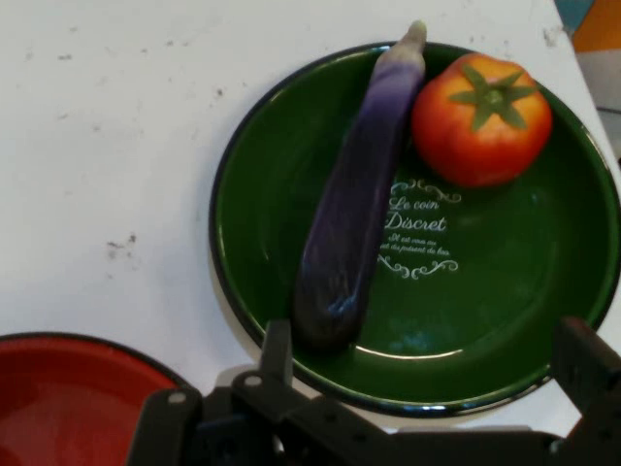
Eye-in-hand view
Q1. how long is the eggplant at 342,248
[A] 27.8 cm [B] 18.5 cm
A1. [B] 18.5 cm

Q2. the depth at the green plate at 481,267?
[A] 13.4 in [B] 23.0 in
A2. [A] 13.4 in

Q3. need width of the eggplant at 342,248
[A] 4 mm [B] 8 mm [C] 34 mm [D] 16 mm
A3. [C] 34 mm

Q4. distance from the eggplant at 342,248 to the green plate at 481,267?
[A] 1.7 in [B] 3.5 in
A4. [B] 3.5 in

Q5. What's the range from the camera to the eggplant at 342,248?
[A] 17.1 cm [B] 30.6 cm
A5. [B] 30.6 cm

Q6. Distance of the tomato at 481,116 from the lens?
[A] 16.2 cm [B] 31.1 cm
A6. [B] 31.1 cm

